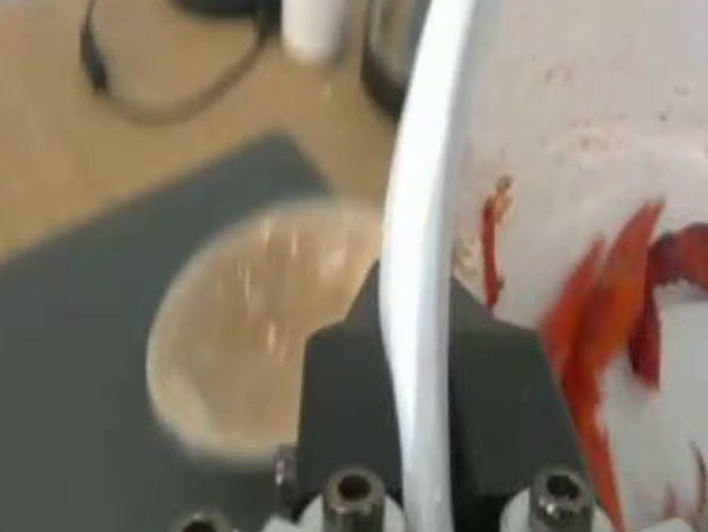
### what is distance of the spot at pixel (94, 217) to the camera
628 mm

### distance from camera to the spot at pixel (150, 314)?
579 mm

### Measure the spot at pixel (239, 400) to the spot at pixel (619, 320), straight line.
351 mm

